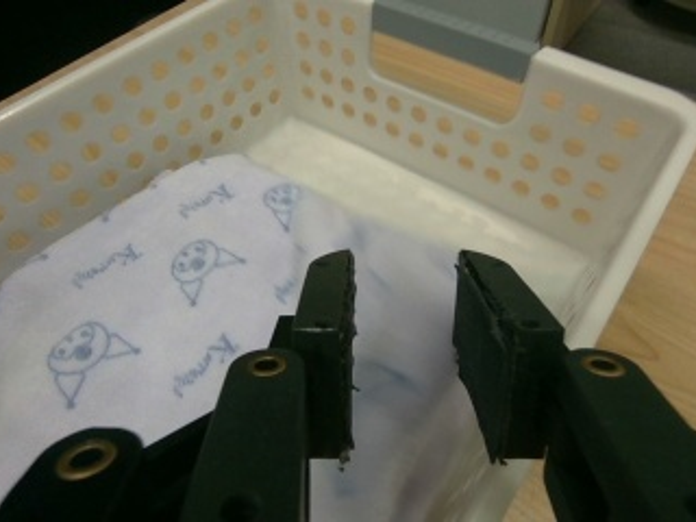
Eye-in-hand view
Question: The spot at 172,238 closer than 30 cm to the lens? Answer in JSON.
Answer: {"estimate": true}

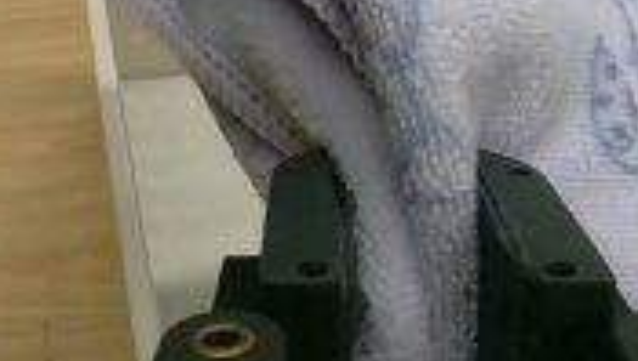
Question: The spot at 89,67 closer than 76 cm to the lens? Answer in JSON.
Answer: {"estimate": true}

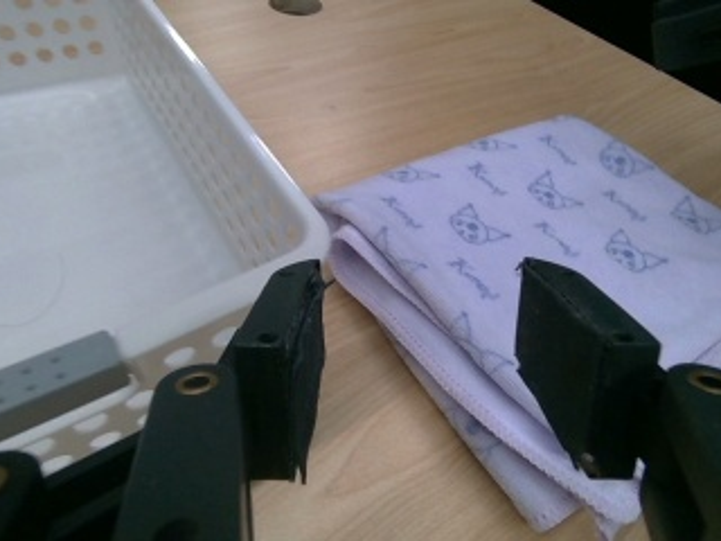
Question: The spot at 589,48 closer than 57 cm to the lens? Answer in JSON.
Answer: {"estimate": true}

